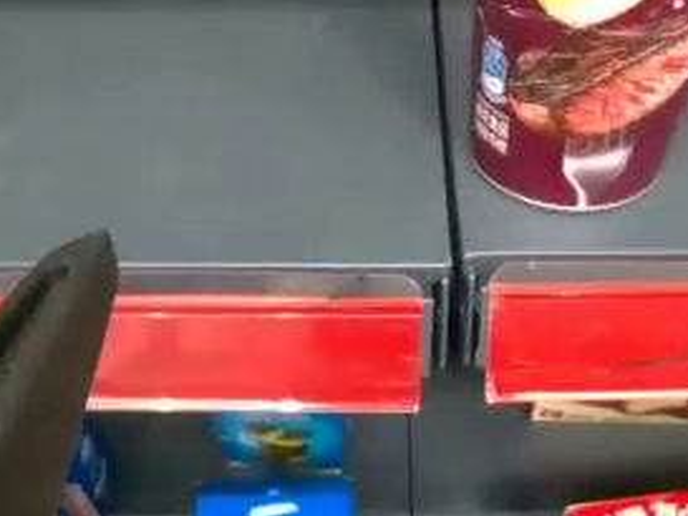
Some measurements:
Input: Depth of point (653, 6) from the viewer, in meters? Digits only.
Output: 0.200
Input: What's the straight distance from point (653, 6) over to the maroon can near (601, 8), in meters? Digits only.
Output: 0.013
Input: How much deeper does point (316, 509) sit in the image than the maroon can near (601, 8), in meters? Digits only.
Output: 0.259
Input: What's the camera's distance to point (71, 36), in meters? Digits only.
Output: 0.328
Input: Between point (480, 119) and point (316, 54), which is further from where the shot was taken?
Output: point (316, 54)
